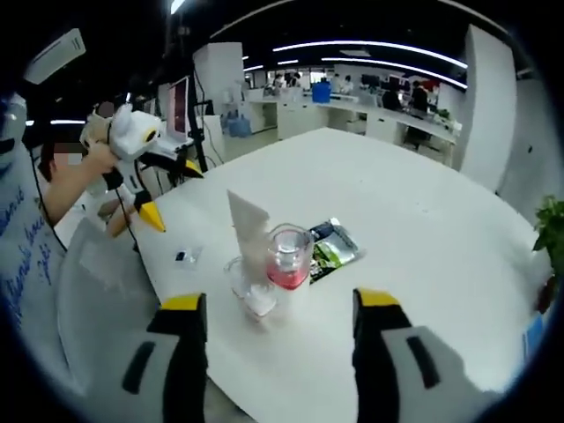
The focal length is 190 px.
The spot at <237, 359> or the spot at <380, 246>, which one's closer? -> spot at <237, 359>
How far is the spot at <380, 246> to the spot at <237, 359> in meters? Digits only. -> 0.33
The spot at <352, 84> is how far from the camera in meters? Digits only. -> 4.00
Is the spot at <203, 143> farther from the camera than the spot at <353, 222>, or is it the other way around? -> spot at <203, 143>
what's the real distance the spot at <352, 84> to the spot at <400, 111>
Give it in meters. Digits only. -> 2.20
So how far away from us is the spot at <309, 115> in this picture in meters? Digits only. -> 2.46
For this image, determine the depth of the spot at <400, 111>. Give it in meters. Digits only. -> 2.57
